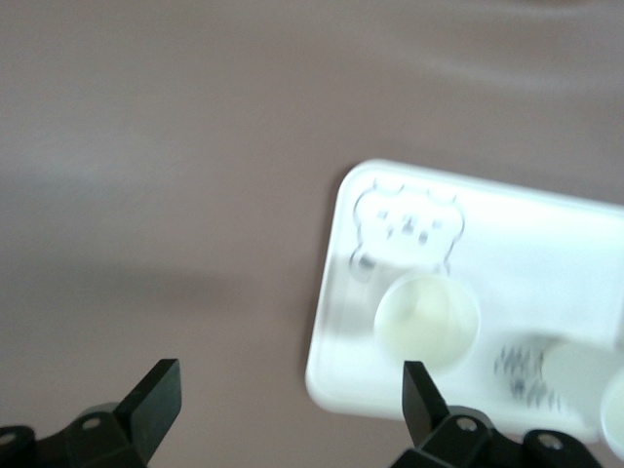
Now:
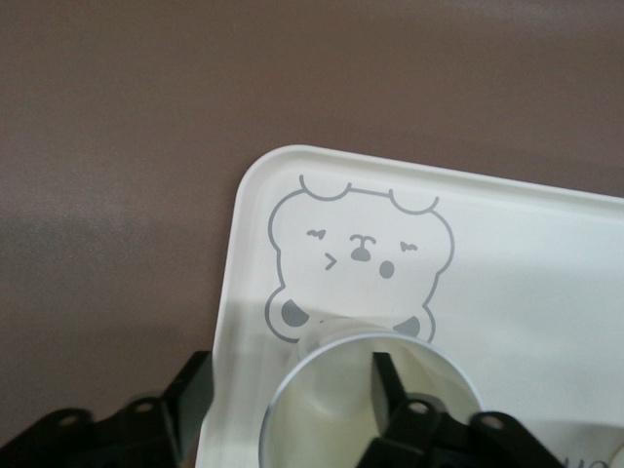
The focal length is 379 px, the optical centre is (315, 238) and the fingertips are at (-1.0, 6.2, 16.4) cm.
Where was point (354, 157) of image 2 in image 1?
[408, 168]
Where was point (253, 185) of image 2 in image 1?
[347, 186]
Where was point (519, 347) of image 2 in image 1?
[500, 285]
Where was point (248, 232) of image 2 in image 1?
[342, 214]
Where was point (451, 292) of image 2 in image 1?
[461, 252]
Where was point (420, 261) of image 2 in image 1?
[443, 233]
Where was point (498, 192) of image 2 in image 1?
[494, 191]
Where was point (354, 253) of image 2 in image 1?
[404, 228]
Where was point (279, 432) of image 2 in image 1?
[377, 329]
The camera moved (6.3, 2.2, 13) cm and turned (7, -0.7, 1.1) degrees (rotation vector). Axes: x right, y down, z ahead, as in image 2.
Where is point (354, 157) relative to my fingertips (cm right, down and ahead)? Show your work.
Match in image 1: (408, 168)
Lens distortion: small
Without the rotation = (408, 168) rotated by (-7, 0.7, -1.1) degrees = (411, 213)
Disparity in x = 411 - 354 = 57 px
Pixels from centre = 411 - 315 = 96 px
Depth = (focal length * move right - pixels from centre * move ahead) / disparity = (379 * 6.3 - 96 * 13) / 57 = (2387.7 - 1248) / 57 = 1139.7 / 57 = 20.0 cm
Right of the camera = (x - centre x) * depth / focal length = (354 - 315) * 20.0 / 379 = 2.1 cm
Down from the camera = (y - centre y) * depth / focal length = (157 - 238) * 20.0 / 379 = -4.3 cm
From the fingertips = (right, down, depth) - fingertips = (2.1, -4.3, 20.0) - (-1.0, 6.2, 16.4) = (3.1, -10.5, 3.6) cm
Is that point where the fingertips would close? no
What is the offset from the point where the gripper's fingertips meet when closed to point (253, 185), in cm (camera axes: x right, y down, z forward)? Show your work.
Match in image 1: (347, 186)
Lens distortion: small
Without the rotation = (347, 186) rotated by (-7, 0.7, -1.1) degrees = (351, 232)
Disparity in x = 351 - 253 = 98 px
Pixels from centre = 351 - 315 = 36 px
Depth = (focal length * move right - pixels from centre * move ahead) / disparity = (379 * 6.3 - 36 * 13) / 98 = (2387.7 - 468) / 98 = 1919.7 / 98 = 19.6 cm
Right of the camera = (x - centre x) * depth / focal length = (253 - 315) * 19.6 / 379 = -3.2 cm
Down from the camera = (y - centre y) * depth / focal length = (185 - 238) * 19.6 / 379 = -2.7 cm
From the fingertips = (right, down, depth) - fingertips = (-3.2, -2.7, 19.6) - (-1.0, 6.2, 16.4) = (-2.2, -8.9, 3.2) cm
Is that point where the fingertips would close? no
